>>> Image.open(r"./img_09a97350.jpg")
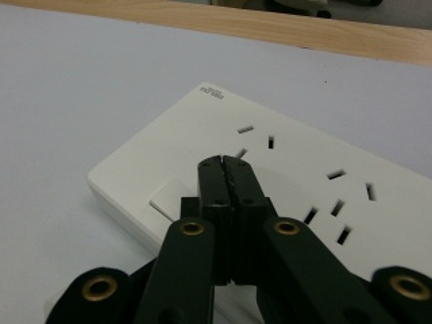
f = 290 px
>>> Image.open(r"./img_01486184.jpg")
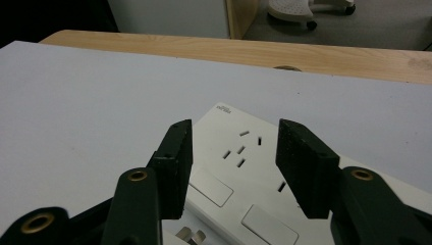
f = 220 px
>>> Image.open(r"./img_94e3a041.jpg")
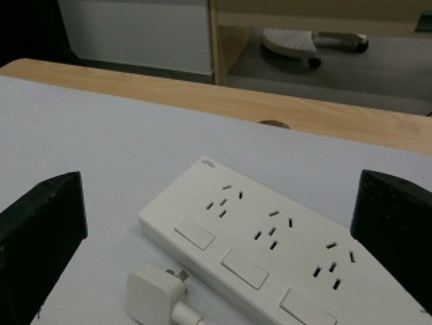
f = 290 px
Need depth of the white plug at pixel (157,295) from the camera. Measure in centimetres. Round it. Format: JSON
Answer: {"estimate_cm": 17}
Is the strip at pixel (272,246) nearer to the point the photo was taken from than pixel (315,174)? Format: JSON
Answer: {"estimate": true}
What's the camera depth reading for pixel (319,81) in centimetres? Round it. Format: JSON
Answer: {"estimate_cm": 154}
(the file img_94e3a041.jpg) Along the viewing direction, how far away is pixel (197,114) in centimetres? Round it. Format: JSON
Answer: {"estimate_cm": 36}
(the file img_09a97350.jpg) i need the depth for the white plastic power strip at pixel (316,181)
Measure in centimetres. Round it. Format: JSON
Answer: {"estimate_cm": 12}
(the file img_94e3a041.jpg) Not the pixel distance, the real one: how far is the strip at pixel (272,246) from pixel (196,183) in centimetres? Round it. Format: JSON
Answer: {"estimate_cm": 8}
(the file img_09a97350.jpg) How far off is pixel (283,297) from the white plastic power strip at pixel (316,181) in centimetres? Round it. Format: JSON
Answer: {"estimate_cm": 7}
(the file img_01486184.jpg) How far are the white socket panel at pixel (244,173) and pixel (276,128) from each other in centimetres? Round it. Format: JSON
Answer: {"estimate_cm": 5}
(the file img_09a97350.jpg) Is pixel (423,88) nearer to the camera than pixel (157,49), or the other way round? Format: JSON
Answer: {"estimate": "pixel (423,88)"}
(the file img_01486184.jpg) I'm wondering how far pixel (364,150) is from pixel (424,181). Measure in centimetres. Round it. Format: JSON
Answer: {"estimate_cm": 4}
